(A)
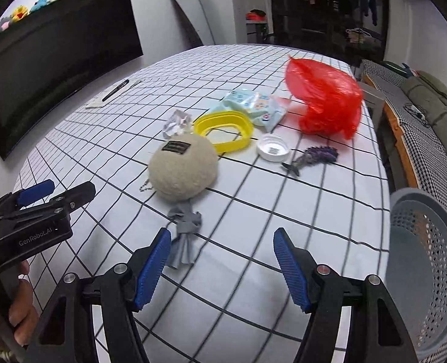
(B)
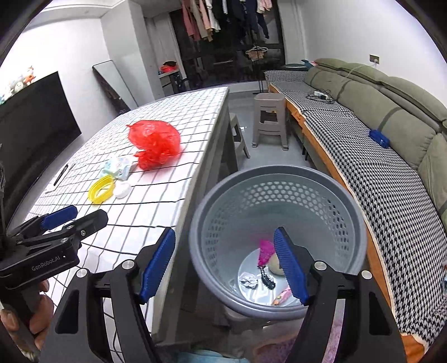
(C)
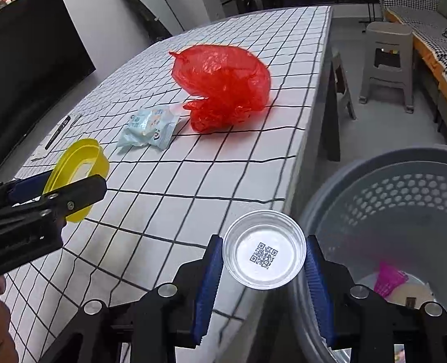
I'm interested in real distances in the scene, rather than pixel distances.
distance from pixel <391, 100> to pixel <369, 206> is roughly 1504 mm
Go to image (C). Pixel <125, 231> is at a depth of 234 mm.
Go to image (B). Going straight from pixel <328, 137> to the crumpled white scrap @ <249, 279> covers 862 mm.
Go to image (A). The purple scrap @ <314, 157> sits 190 mm from the camera.
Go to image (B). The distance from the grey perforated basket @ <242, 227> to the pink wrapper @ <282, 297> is 197 mm.
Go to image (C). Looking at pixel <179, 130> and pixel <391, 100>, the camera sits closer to pixel <179, 130>.
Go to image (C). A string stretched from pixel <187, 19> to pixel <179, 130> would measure 2327 mm.
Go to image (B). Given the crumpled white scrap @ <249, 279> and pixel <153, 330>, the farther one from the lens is the crumpled white scrap @ <249, 279>.
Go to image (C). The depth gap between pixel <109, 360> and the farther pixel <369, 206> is 200 mm.
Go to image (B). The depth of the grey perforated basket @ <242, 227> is 383 mm.
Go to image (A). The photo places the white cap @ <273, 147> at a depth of 217 mm.
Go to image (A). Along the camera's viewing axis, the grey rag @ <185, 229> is 136 mm out.
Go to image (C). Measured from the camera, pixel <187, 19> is 2074 mm away.
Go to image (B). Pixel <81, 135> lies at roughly 1329 mm from the camera.
